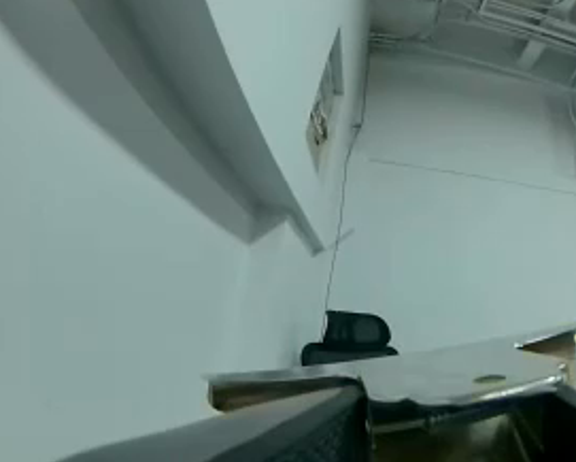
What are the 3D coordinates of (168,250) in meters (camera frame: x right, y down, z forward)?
(-0.255, 0.040, 0.742)

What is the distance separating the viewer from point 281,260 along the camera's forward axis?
119.7 centimetres

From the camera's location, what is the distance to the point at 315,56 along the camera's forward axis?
3.212ft

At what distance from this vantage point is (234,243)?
1.069 metres

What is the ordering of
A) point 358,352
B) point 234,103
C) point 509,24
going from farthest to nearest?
point 509,24, point 358,352, point 234,103

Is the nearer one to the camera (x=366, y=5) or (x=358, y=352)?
(x=358, y=352)

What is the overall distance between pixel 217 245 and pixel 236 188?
0.598ft

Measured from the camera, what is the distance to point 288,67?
77.5 centimetres

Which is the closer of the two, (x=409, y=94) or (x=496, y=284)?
(x=496, y=284)

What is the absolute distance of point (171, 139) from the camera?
686 mm

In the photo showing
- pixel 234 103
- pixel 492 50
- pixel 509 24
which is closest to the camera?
pixel 234 103

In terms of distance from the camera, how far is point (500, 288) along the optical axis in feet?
5.149

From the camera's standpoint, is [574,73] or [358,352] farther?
[574,73]

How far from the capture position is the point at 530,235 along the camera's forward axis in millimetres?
1597

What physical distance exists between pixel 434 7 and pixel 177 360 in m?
2.183

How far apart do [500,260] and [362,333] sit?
3.220 ft

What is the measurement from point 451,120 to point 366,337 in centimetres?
153.7

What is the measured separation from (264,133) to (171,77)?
0.218 meters

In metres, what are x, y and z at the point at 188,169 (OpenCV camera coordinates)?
(-0.225, -0.133, 0.766)

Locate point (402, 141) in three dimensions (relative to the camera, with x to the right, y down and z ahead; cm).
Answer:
(69.8, -58.4, 194.0)

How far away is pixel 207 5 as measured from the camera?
1.364 ft

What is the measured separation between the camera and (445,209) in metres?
1.769

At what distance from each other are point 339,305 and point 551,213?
1.506 meters
